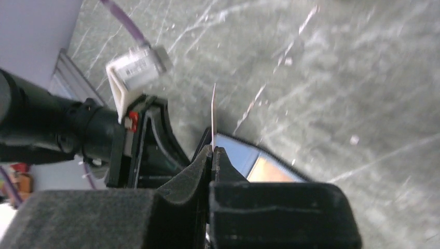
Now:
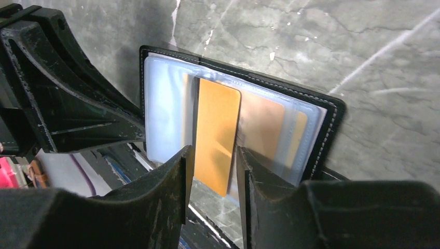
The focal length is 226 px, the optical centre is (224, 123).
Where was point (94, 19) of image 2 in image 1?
[172, 99]
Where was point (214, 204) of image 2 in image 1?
hidden
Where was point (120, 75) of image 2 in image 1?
[180, 139]
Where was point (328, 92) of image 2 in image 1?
hidden
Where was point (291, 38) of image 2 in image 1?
[304, 158]
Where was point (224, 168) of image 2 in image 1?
hidden
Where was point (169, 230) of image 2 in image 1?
on the gripper
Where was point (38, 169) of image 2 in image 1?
[26, 186]
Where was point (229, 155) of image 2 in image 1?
hidden
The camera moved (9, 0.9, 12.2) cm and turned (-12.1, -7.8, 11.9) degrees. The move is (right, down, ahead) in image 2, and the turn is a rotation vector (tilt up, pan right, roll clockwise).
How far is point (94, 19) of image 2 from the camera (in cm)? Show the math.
Match in image 1: (172, 99)
Lens distortion: small
With the camera's turn undone = (172, 99) rotated by (12.1, 7.8, -11.9) degrees = (193, 59)
Disparity in x = 193 - 94 = 99 px
Pixels from centre = 193 - 224 = -31 px
Depth = (focal length * move right - pixels from centre * move ahead) / disparity = (226 * 9 - (-31) * 12.2) / 99 = (2034 - (-378.2)) / 99 = 2412.2 / 99 = 24.4 cm
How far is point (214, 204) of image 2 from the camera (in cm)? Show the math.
Match in image 1: hidden, so can't triangulate
Depth by eye: about 20.7 cm
